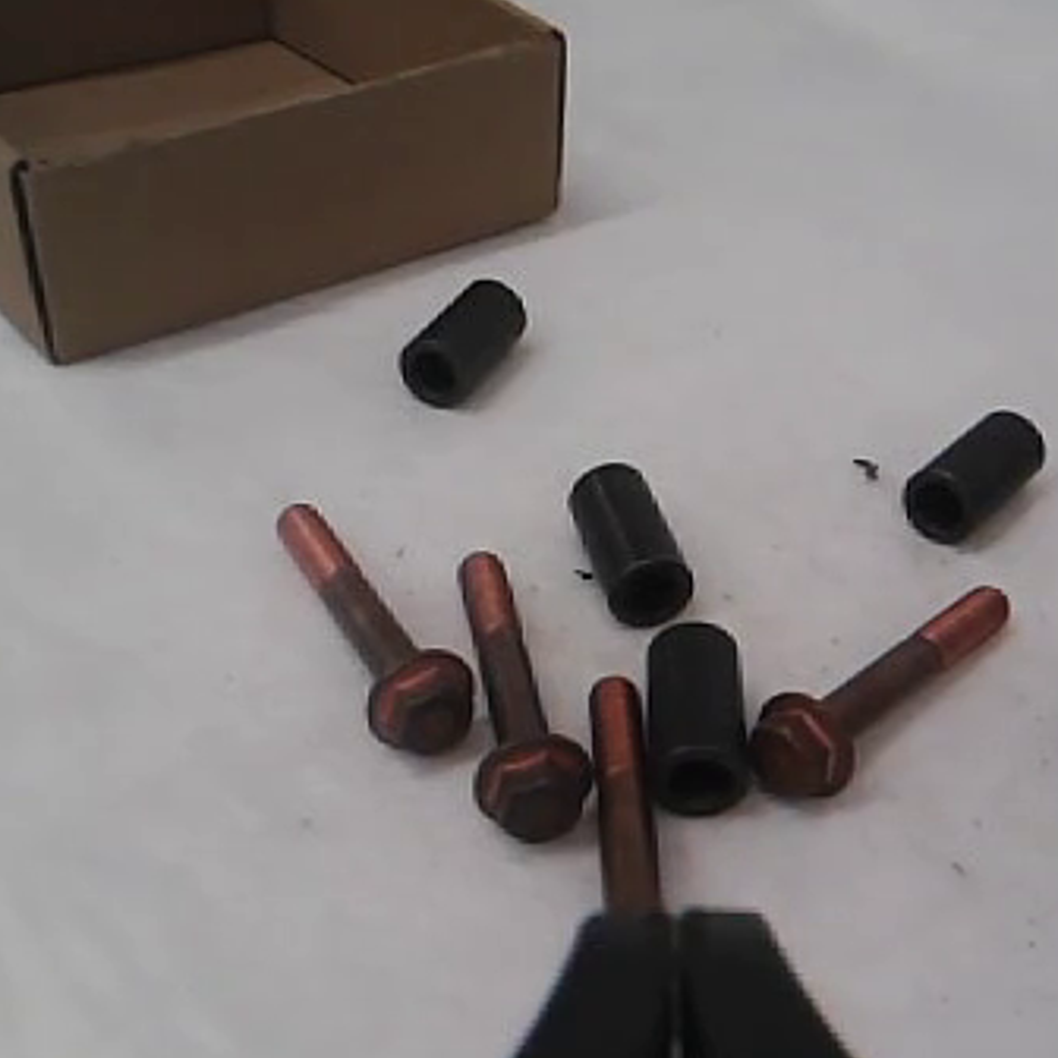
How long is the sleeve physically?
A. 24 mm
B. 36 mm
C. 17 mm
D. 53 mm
B. 36 mm

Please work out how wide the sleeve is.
17 mm

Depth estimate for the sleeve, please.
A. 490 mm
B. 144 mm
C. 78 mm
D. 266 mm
D. 266 mm

